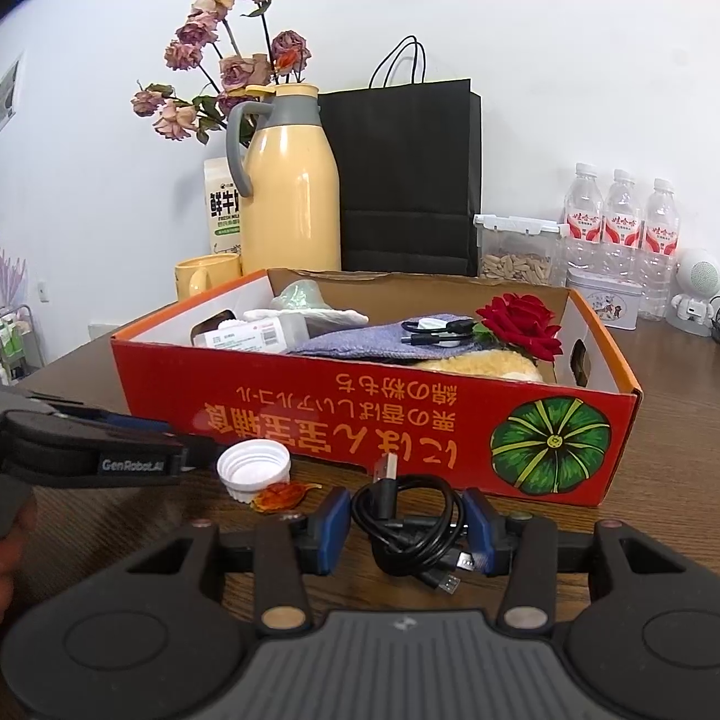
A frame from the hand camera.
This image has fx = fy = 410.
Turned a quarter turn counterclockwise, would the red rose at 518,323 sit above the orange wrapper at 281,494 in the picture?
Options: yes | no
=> yes
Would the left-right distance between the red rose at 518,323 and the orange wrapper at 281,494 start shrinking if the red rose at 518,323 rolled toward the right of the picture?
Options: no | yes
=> no
